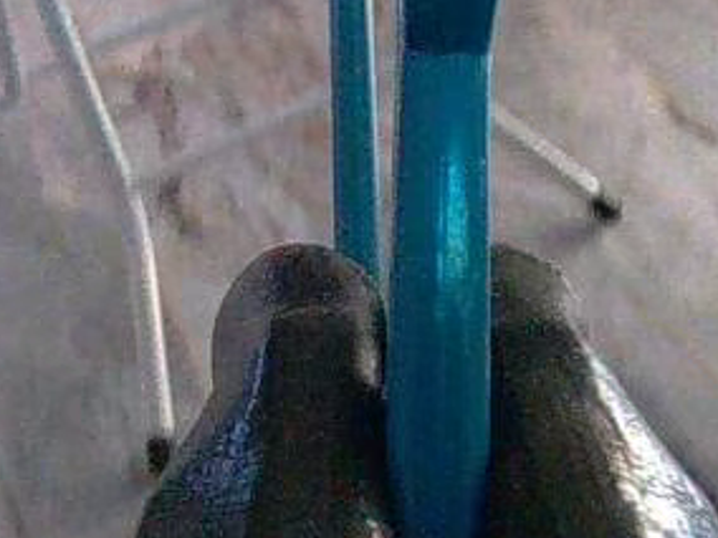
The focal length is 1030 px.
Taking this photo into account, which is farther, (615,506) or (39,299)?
(39,299)

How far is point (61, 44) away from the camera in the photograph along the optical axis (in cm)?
81.8

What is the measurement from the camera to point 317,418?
6.4 centimetres

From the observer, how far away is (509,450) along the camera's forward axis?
6.4 cm

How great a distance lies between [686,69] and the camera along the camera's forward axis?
1.159 m

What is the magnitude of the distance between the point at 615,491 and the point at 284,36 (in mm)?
1223

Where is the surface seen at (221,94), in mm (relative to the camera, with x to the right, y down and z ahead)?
(-159, -203, 1179)

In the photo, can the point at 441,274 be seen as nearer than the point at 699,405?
Yes

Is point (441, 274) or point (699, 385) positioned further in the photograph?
point (699, 385)

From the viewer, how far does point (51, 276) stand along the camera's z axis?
1015mm

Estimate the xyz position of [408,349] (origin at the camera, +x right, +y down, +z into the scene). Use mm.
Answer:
(3, 5, 65)

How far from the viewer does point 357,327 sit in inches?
2.91

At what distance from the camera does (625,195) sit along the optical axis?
3.399ft

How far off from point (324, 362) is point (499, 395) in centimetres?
1.2

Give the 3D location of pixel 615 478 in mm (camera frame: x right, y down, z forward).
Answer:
(15, 12, 61)

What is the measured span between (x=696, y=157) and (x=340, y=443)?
107.0 centimetres

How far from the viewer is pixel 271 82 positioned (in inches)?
46.71

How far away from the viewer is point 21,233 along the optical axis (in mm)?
1057

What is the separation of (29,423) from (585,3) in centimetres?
80.7
